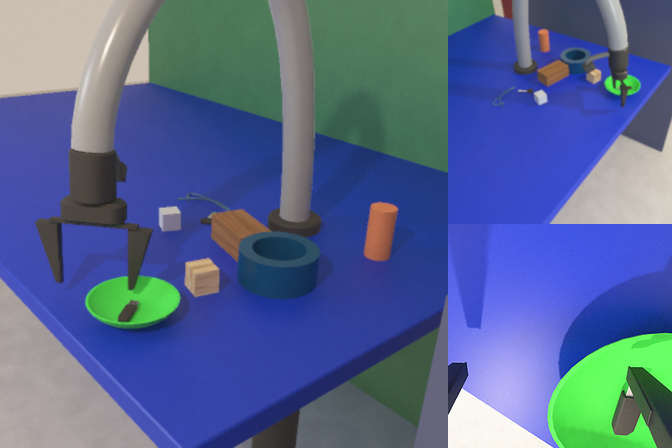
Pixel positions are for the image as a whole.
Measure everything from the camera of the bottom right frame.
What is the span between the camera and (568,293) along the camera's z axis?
0.138 meters

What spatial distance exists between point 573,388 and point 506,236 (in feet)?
0.311

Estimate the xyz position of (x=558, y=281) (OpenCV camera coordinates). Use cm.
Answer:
(-0.1, -2.8, 13.5)

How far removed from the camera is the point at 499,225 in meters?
0.120

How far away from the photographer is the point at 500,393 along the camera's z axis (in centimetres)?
17.4

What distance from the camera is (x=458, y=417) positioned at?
1.163 meters

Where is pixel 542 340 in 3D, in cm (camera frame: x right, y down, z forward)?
(-1.1, 0.3, 15.3)

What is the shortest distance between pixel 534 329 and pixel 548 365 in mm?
27

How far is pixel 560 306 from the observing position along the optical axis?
0.466ft

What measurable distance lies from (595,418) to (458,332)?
109 mm

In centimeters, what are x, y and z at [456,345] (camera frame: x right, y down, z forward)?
(-6.3, 0.6, 15.4)

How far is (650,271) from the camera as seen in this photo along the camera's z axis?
0.134m

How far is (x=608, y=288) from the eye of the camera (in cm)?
13.7

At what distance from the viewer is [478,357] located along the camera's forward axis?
0.159m
